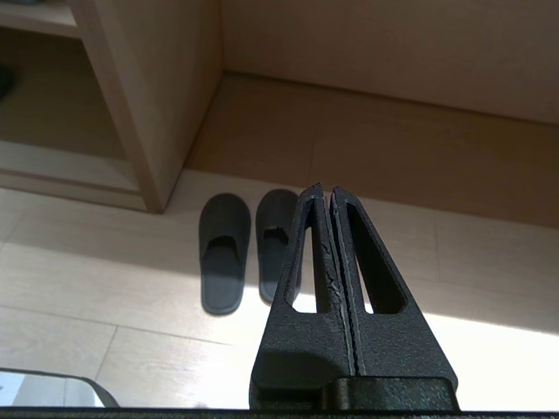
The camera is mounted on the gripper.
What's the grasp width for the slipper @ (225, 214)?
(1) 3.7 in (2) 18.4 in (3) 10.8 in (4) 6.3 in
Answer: 1
